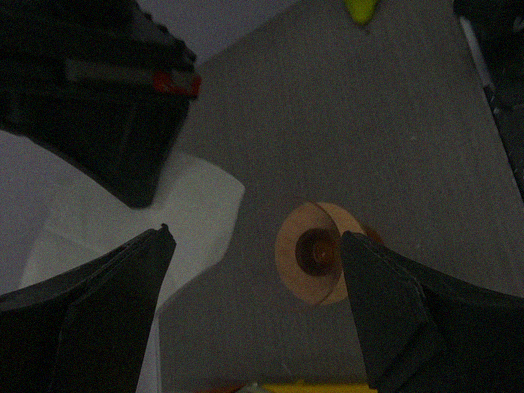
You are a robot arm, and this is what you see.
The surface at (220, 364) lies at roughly 24 in from the camera.
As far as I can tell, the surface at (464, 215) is 17 in from the camera.
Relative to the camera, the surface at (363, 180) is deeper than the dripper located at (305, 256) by 4 in.
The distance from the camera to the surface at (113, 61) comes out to 4 in.
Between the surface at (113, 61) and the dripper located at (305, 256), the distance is 13 in.
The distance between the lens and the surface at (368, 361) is 5 in.
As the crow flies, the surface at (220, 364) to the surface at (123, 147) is 22 in.
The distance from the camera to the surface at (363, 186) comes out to 20 in.
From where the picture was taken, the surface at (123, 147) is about 6 in away.
